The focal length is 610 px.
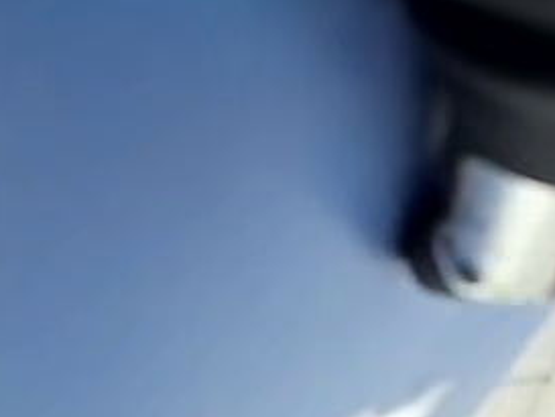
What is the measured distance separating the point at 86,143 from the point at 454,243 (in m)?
0.05

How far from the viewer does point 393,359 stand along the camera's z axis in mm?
121

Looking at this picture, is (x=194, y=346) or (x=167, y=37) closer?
(x=167, y=37)

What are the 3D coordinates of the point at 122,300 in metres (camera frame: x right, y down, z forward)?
(-0.019, 0.011, 0.074)

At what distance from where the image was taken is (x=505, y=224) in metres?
0.08

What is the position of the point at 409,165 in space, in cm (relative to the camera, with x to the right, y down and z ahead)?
(1.8, -0.6, 8.8)

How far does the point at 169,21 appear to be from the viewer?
5.8cm

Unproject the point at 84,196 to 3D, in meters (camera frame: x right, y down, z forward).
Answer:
(-0.021, -0.001, 0.064)

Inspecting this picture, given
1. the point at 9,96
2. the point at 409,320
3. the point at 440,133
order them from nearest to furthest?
the point at 9,96 < the point at 440,133 < the point at 409,320

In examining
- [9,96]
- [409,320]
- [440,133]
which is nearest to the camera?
[9,96]

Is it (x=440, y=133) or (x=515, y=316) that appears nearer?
(x=440, y=133)

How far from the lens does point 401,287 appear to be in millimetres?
109

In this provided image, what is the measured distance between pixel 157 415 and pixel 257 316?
20mm

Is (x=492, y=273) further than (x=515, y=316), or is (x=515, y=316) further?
(x=515, y=316)

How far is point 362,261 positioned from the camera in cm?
9.9

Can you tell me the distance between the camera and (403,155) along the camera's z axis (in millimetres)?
86

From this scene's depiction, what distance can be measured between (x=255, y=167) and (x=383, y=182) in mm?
22

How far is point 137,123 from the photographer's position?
0.207ft

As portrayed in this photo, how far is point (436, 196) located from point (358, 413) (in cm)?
5.5

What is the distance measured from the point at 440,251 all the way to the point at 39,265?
0.05m

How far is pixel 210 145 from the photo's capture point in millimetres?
71

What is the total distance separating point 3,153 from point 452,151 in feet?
0.16

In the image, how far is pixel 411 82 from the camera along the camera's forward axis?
78 mm
